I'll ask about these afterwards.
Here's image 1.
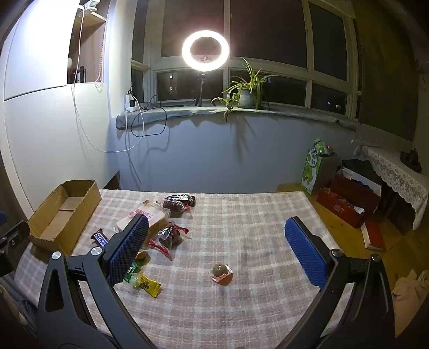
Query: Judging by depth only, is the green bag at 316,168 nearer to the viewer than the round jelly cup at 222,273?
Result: No.
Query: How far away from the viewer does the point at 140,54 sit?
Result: I'd estimate 1105mm.
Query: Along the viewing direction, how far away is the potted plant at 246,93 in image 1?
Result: I'd say 742mm.
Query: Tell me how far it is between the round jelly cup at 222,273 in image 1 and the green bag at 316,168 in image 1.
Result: approx 804mm
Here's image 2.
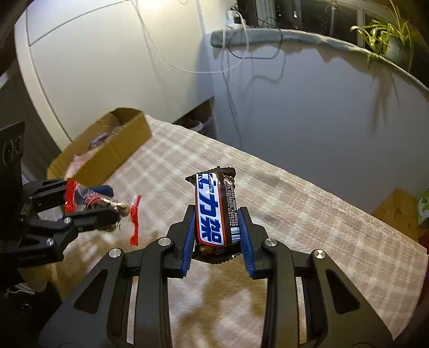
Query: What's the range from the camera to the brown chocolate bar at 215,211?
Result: It's about 109mm away.
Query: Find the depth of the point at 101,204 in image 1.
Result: About 405mm.
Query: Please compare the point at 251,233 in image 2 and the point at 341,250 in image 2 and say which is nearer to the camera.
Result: The point at 251,233 in image 2 is in front.
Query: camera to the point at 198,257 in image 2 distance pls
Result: It's roughly 100mm from the lens.
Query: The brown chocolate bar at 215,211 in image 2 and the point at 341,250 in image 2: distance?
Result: The distance is about 172mm.
